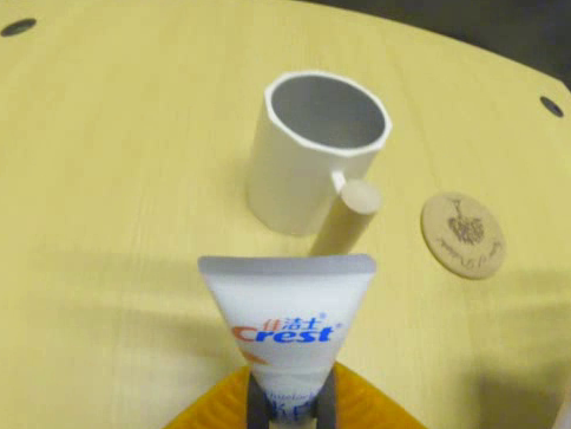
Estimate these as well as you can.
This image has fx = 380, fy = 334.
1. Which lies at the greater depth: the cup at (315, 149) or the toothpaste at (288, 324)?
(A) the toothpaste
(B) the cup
B
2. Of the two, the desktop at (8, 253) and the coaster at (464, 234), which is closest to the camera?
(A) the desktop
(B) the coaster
A
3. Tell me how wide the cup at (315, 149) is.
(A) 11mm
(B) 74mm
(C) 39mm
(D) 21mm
B
